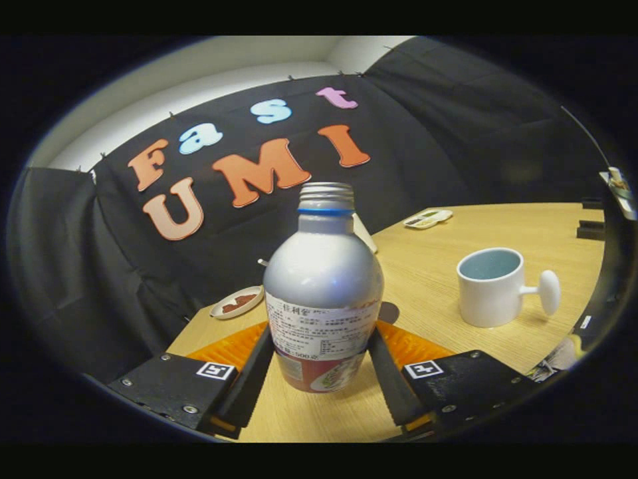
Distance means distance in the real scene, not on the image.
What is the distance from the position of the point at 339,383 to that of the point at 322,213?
12.1cm

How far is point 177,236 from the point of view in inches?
27.57

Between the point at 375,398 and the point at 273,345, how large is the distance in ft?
0.395

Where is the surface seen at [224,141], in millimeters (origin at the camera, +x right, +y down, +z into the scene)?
(-341, -419, 672)

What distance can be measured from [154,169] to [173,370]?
2.979 ft

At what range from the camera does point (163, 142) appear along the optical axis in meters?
0.619

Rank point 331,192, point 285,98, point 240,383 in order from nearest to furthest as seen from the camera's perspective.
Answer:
point 240,383 → point 331,192 → point 285,98

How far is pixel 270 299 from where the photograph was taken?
10.0cm

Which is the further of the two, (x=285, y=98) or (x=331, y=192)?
(x=285, y=98)

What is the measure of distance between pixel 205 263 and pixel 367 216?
0.642 metres

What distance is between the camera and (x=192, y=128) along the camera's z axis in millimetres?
639

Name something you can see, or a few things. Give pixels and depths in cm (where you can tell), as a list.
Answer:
- white cup (492, 287)
- orange coaster (230, 346): 9.7 cm
- silver bottle (322, 287): 8.8 cm

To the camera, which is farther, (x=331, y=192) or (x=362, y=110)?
(x=362, y=110)

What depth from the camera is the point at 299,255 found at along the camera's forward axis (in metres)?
0.096

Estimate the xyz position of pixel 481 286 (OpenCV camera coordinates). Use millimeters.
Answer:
(142, 45, 147)

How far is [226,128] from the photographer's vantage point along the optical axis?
663 mm

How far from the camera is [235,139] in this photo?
0.677 metres

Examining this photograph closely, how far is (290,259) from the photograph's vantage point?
0.097 meters
